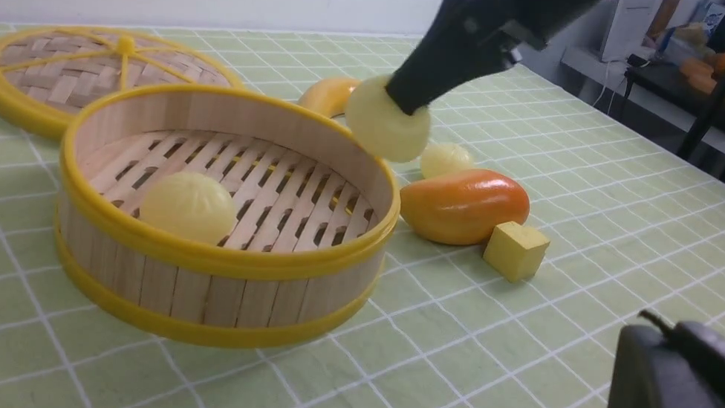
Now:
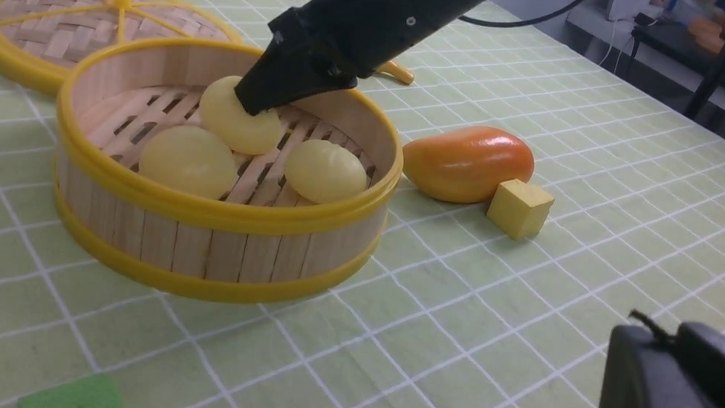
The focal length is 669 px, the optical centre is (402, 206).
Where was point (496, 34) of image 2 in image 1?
[492, 77]
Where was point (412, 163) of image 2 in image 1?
[409, 205]
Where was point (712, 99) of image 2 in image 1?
[704, 140]
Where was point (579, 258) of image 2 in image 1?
[575, 301]
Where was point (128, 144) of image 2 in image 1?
[130, 189]
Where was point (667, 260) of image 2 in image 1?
[663, 302]
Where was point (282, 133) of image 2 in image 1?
[281, 176]
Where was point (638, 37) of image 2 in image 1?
[631, 78]
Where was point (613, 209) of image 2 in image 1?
[609, 250]
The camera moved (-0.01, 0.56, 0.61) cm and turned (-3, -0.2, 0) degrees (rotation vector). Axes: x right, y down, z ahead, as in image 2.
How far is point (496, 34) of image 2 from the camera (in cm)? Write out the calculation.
Same point in image 1: (492, 77)
Lens distortion: small
Without the rotation = (492, 77) rotated by (3, 0.2, 0) degrees = (495, 40)
Disparity in y = 40 - 34 = 6 px, too small to triangulate
Estimated depth ≈ 103.0 cm
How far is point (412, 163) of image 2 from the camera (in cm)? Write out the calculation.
Same point in image 1: (409, 205)
Lens distortion: small
Without the rotation = (409, 205) rotated by (3, 0.2, 0) degrees = (411, 170)
Disparity in y = 170 - 163 = 7 px, too small to triangulate
Estimated depth ≈ 53.7 cm
